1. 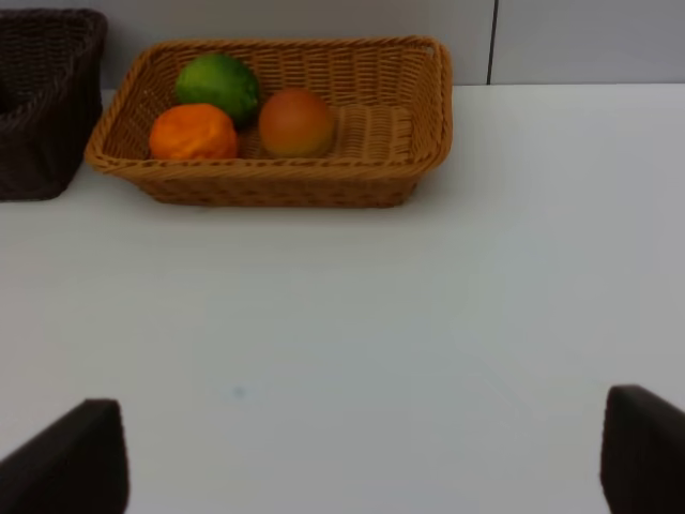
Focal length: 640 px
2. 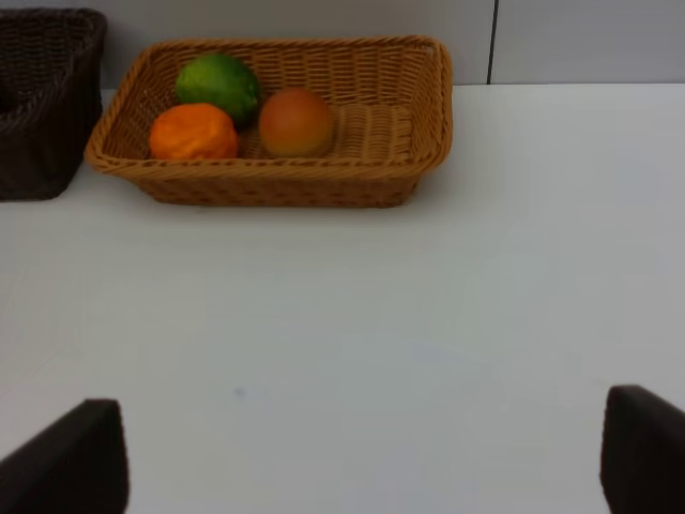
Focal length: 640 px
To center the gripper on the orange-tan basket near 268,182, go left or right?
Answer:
left
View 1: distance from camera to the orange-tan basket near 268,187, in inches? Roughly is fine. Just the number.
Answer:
21
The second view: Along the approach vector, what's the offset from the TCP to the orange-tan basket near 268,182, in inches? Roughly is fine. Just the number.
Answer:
16
